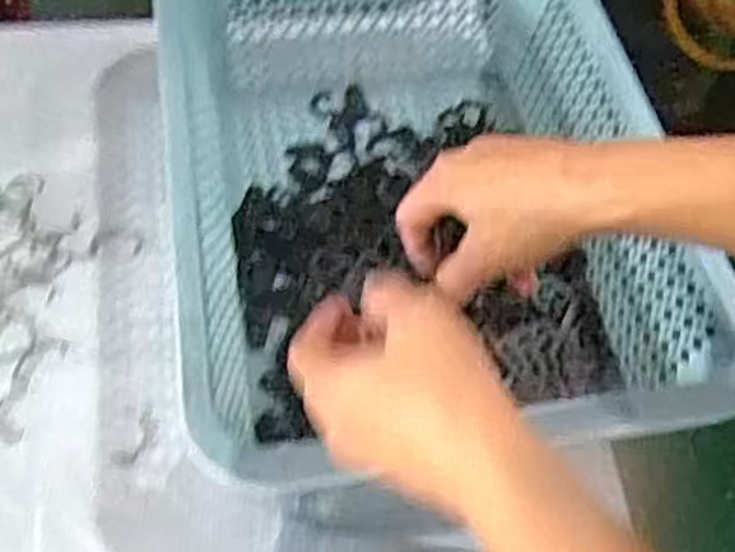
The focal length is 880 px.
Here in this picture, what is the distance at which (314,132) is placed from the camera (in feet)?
2.18

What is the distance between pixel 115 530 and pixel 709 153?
0.36 meters

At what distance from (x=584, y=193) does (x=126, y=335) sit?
1.079 ft

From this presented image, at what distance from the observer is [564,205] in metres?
0.36

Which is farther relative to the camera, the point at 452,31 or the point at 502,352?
the point at 452,31

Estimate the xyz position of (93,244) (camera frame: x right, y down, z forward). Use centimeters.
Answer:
(-18.3, -2.1, 59.7)

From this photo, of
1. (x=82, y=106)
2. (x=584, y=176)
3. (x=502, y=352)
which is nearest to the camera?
(x=584, y=176)

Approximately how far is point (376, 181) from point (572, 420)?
26.3cm

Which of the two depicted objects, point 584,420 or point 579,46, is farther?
point 579,46

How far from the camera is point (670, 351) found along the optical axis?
51.5 centimetres

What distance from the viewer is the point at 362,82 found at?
26.88 inches

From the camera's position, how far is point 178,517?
50.8cm

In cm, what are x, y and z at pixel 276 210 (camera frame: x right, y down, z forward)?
(-6.3, -4.6, 61.9)

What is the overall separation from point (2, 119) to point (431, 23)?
0.33 metres

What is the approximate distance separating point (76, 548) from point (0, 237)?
221 mm

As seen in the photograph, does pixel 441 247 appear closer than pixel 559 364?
Yes

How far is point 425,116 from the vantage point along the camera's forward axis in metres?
0.70

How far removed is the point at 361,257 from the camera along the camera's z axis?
0.59 m

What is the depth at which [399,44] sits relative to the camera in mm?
672

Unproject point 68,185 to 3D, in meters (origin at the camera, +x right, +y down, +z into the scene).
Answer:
(-0.209, -0.064, 0.623)

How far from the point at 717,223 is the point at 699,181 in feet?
0.06

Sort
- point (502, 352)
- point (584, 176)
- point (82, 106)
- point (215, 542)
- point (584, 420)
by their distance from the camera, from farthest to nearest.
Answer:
point (82, 106), point (502, 352), point (215, 542), point (584, 420), point (584, 176)

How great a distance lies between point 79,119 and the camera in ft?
2.17
